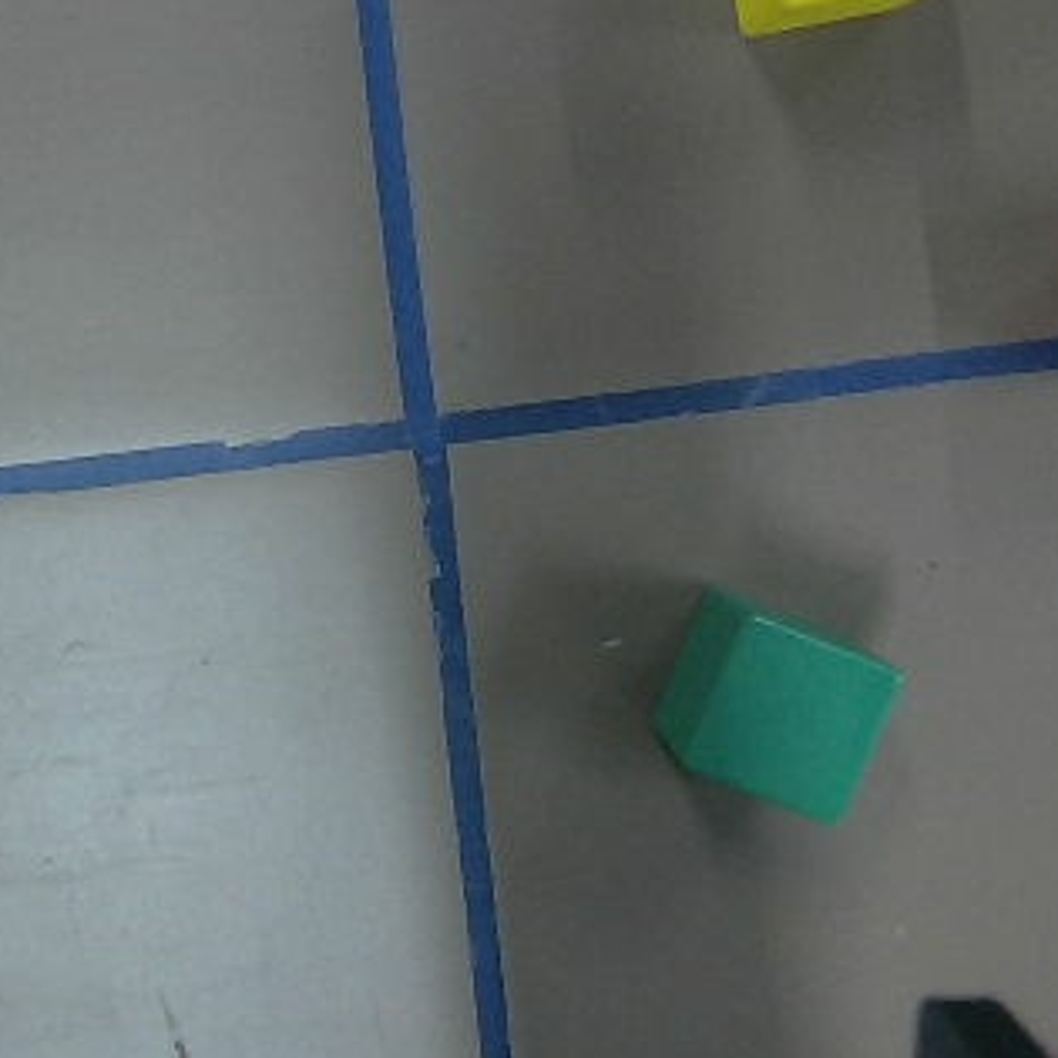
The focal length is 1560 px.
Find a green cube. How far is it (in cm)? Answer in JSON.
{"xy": [774, 710], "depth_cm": 44.6}
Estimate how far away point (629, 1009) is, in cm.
51.1
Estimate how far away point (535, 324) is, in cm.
48.6
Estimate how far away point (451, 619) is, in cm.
49.7
